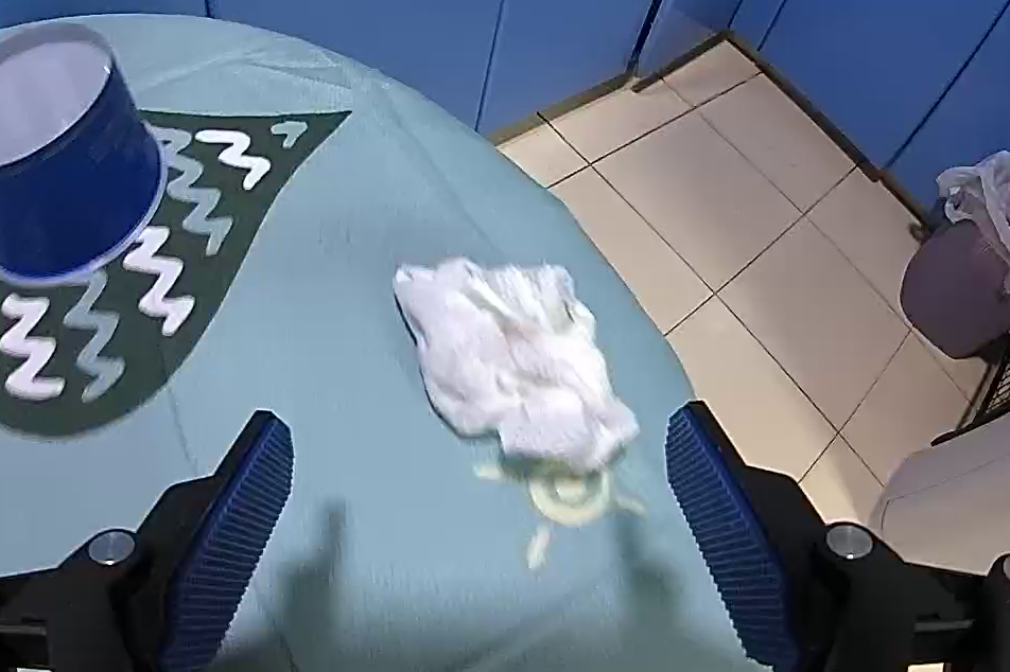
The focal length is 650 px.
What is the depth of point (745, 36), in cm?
130.3
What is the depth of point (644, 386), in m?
0.20
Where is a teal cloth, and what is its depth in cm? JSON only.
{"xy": [375, 639], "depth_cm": 14.6}
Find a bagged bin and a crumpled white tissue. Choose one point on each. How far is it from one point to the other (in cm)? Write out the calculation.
Bagged bin: at (990, 258), depth ~ 80.7 cm
Crumpled white tissue: at (518, 353), depth ~ 17.1 cm
Offset across the image ~ 81.1 cm
Depth offset = 80.7 - 17.1 = 63.6 cm
Total distance = sqrt(offset across the image**2 + depth offset**2) = sqrt(81.1**2 + 63.6**2) = 103.1 cm
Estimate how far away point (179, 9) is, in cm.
50.3
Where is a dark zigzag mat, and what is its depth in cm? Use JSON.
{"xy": [131, 279], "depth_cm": 19.6}
